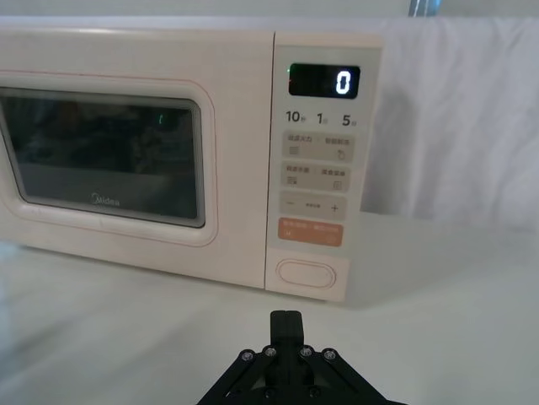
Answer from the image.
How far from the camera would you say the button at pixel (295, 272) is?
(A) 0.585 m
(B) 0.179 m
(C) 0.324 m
(C)
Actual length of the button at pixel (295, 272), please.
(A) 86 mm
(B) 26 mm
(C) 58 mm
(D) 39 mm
(C)
